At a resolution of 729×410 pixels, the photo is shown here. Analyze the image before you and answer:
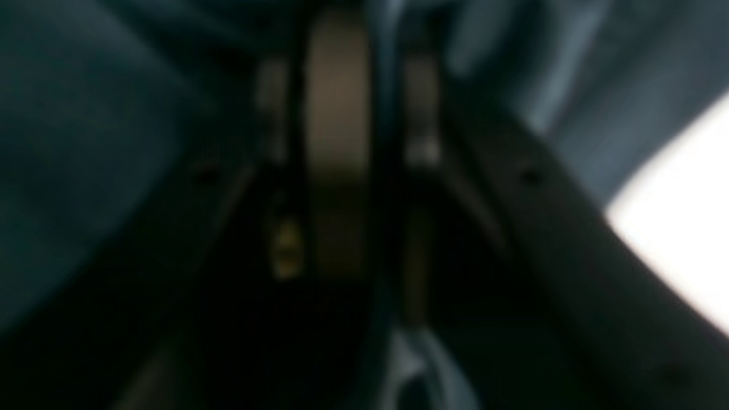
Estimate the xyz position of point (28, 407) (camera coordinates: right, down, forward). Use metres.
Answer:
(-0.024, 0.014, 0.056)

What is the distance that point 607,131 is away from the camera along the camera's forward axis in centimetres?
12.1

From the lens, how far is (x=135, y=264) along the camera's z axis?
0.072 metres

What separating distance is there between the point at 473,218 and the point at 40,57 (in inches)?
2.92

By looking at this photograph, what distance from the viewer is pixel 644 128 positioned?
122 mm

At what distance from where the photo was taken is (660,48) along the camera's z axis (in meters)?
0.118

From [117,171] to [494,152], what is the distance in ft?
0.208

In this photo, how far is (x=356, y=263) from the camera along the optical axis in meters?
0.101

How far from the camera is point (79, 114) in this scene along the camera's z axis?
0.117 meters

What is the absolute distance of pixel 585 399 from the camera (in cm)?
6.3

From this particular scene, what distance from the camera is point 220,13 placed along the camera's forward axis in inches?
4.53

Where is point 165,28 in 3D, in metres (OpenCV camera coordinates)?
(-0.031, -0.028, 0.115)

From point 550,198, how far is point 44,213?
0.276 feet

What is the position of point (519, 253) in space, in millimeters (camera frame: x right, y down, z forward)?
(15, 4, 72)

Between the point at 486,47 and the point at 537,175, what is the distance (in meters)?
0.040

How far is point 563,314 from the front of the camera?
65mm

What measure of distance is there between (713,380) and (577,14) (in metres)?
0.070
